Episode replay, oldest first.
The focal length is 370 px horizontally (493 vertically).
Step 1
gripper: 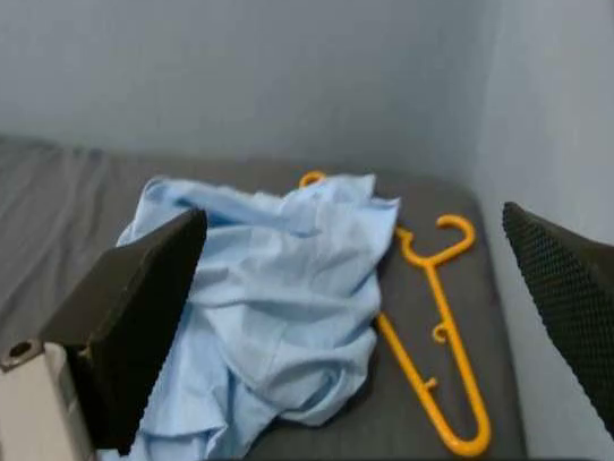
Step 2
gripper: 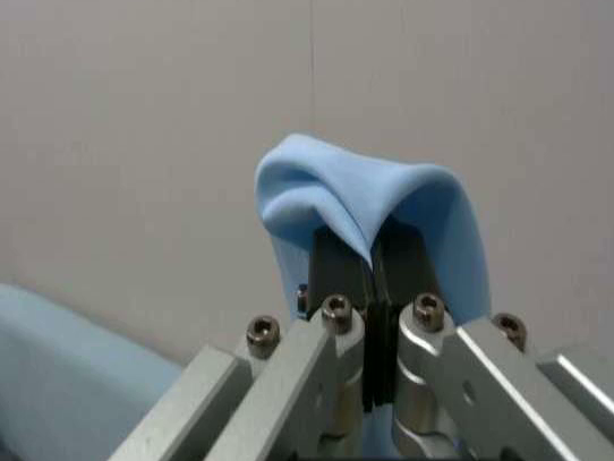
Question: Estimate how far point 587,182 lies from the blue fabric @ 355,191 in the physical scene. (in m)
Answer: 0.478 metres

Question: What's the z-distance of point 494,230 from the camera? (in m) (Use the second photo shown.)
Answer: 0.516 metres

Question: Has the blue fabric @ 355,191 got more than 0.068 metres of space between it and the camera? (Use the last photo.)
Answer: yes

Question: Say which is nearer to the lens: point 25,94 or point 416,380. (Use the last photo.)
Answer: point 416,380

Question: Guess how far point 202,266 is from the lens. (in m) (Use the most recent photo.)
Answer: 0.830 metres

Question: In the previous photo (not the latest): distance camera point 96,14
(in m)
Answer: 0.707 metres

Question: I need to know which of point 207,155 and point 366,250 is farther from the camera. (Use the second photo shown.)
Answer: point 207,155

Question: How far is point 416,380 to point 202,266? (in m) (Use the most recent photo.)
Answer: 0.784 metres

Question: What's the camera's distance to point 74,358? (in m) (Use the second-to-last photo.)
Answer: 0.070 metres

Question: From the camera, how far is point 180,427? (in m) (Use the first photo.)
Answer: 0.362 metres

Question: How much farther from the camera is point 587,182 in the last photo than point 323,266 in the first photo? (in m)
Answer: 0.062 metres

